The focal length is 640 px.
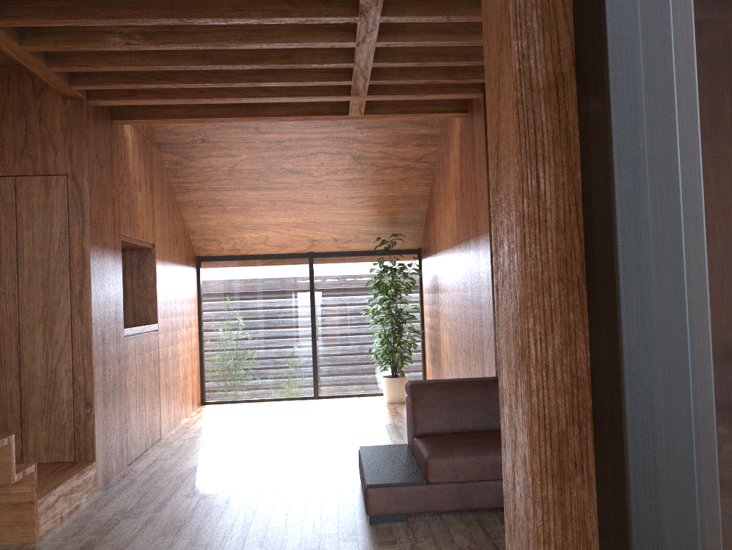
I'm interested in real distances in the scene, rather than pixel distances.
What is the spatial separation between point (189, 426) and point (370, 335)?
214 centimetres

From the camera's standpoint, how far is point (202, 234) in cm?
649

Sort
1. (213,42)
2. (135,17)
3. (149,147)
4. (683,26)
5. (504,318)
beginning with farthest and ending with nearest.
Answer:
(149,147), (213,42), (135,17), (504,318), (683,26)

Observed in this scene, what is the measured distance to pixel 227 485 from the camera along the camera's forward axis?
375cm

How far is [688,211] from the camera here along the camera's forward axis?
44 centimetres

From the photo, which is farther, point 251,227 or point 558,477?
point 251,227

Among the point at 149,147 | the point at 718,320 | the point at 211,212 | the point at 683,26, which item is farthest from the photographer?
the point at 211,212

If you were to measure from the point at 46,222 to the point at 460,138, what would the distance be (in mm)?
2792

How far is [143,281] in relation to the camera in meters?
5.20

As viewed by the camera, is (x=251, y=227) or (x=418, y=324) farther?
(x=418, y=324)

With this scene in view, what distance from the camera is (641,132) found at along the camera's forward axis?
0.50m

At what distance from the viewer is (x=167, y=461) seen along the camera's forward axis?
4.40 meters

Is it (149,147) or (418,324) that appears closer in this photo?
(149,147)

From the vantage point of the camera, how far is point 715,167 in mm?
408

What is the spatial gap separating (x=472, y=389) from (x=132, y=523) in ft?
6.15

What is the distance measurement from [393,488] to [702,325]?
9.05ft

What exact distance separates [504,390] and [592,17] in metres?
0.34

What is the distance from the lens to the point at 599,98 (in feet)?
1.68

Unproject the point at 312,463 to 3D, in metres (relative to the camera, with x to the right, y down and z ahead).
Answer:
(-0.35, 1.22, 4.17)

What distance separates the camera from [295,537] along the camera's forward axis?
9.47ft

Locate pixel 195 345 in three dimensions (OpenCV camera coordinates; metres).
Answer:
(-1.74, 0.71, 6.56)

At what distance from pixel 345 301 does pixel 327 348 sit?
535 mm

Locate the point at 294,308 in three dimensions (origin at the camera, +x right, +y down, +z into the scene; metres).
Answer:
(-0.76, 0.35, 6.86)
